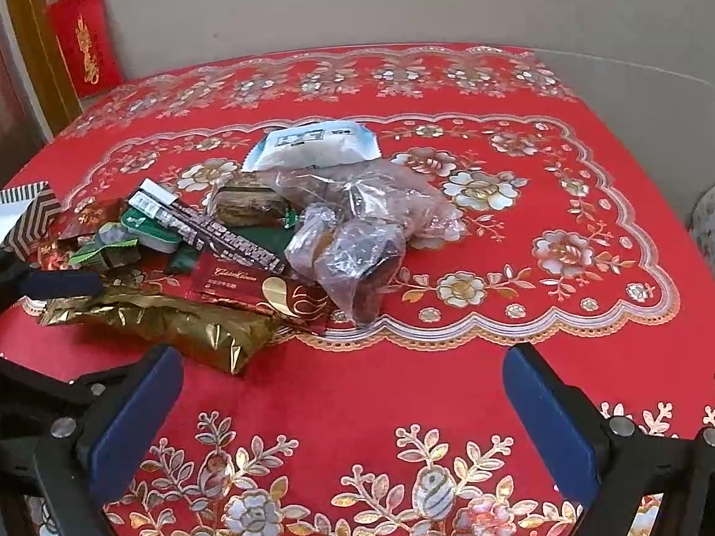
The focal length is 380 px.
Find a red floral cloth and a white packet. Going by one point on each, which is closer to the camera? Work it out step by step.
Red floral cloth: at (369, 473), depth ~ 14.9 cm
White packet: at (328, 143), depth ~ 24.2 cm
Compare the depths: 14.9 < 24.2
Answer: red floral cloth
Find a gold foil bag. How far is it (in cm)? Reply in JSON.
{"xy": [214, 336], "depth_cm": 18.4}
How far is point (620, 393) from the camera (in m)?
0.153
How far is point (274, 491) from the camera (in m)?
0.145
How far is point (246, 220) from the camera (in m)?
0.265
